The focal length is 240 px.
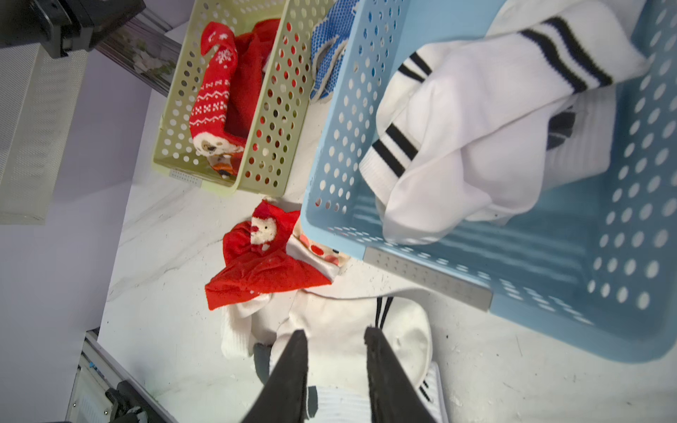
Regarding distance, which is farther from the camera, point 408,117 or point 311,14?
point 311,14

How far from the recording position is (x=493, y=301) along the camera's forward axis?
0.133 metres

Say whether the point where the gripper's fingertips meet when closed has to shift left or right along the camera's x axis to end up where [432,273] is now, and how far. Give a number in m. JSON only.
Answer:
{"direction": "right", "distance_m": 0.061}

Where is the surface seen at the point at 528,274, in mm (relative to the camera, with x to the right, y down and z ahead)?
(155, 51, 190)

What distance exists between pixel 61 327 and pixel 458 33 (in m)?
0.890

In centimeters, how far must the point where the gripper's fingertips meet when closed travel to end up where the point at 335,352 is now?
17.0

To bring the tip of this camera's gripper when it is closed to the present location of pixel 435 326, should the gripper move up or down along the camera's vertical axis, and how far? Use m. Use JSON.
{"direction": "down", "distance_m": 0.052}

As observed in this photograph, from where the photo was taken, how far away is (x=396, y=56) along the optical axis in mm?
270

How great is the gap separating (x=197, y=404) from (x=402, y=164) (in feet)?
1.385

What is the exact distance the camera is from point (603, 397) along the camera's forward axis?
16.4 centimetres

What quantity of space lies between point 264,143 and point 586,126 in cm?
27.9

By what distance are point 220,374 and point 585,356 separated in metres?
0.398

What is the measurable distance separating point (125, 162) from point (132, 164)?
0.015 m

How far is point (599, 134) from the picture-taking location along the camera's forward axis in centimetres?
15.6

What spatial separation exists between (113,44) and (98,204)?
1.135 ft

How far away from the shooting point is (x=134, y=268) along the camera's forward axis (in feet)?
1.624

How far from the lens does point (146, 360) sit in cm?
42.6

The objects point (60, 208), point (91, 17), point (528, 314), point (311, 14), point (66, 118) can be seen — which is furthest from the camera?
point (60, 208)

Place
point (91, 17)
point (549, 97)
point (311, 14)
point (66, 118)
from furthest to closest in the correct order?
point (66, 118), point (311, 14), point (91, 17), point (549, 97)

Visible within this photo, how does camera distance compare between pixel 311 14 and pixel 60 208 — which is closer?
pixel 311 14

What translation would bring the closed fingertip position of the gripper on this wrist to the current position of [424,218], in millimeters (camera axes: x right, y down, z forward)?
(68, -42, 85)

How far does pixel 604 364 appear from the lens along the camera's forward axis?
16.6cm

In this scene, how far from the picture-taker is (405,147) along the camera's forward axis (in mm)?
218

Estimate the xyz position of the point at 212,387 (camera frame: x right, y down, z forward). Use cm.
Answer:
(-17.4, 24.1, 33.8)

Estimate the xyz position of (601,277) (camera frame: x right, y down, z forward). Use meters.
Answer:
(0.171, 0.043, 0.151)

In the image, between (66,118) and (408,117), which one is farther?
(66,118)

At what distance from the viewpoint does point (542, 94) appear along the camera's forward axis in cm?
16.4
